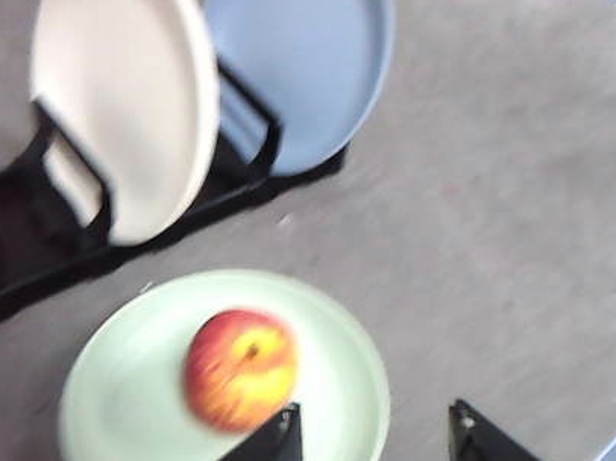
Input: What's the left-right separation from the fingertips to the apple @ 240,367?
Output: left: 8.2 cm
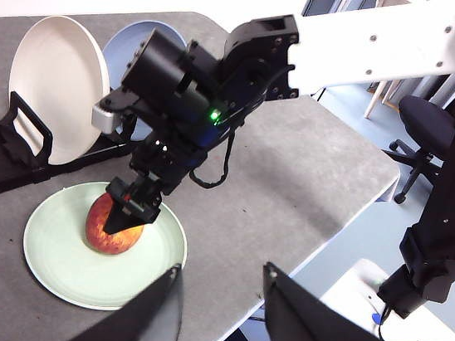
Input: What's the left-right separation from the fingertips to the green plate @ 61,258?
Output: left: 20.1 cm
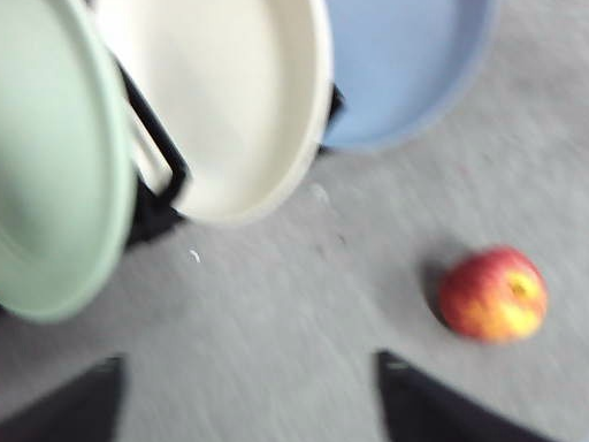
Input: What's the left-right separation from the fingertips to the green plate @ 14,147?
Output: left: 13.2 cm
